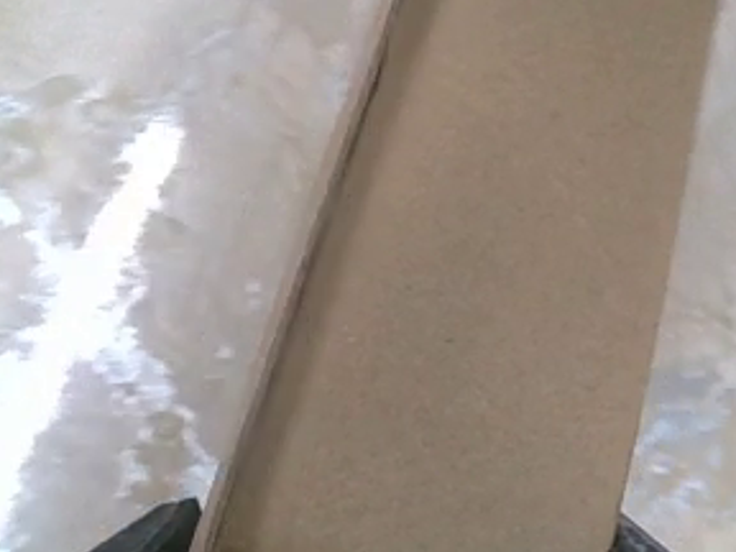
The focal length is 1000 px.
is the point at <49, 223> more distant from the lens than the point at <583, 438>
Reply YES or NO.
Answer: YES
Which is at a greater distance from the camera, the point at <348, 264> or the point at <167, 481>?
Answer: The point at <167, 481> lies farther out.
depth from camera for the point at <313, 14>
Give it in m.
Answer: Looks like 0.256 m.
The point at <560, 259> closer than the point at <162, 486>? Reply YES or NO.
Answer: YES
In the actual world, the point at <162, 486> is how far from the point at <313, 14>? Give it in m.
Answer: They're about 0.122 m apart.
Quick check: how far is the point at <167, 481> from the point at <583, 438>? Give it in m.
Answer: That's roughly 0.110 m.
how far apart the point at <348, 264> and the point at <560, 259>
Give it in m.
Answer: Around 0.031 m.
